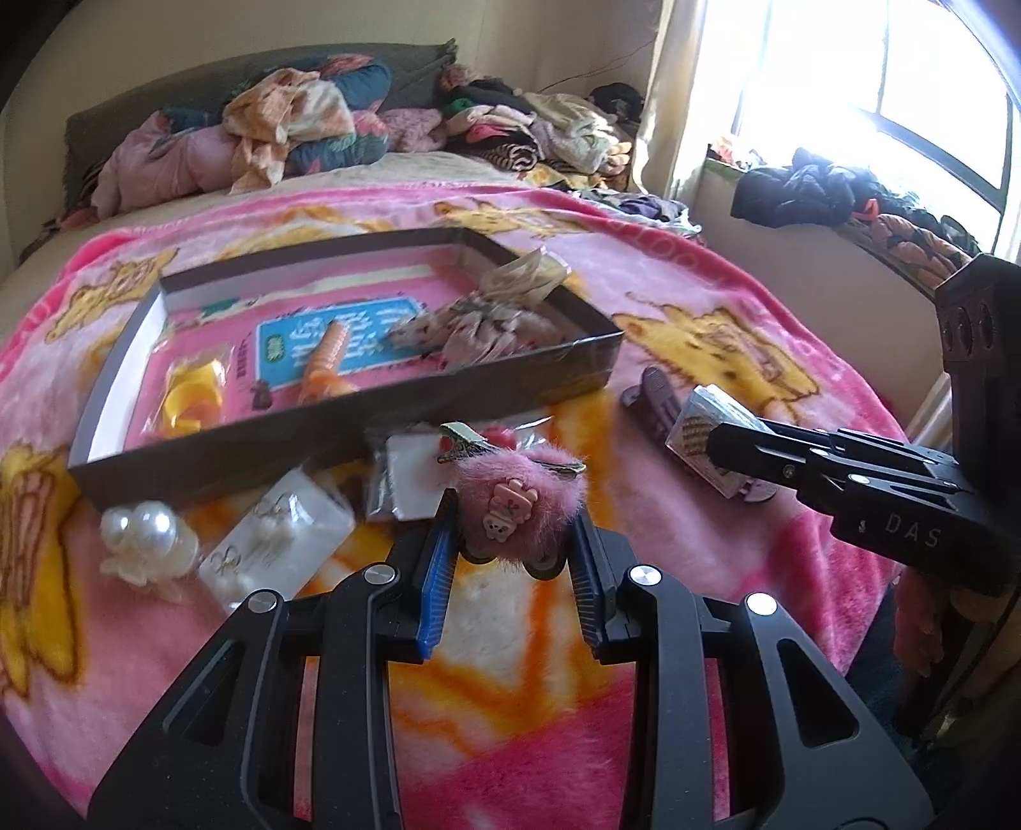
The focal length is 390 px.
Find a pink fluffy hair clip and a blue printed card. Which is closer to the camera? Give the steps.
Pink fluffy hair clip: pixel (519, 500), depth ~ 9.5 cm
Blue printed card: pixel (288, 341), depth ~ 22.8 cm
Compare the depths: 9.5 < 22.8
Closer: pink fluffy hair clip
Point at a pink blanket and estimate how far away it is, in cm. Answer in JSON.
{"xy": [508, 730], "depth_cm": 10.0}
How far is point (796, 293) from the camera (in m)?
1.206
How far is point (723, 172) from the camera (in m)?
1.402
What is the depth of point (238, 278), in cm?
26.7
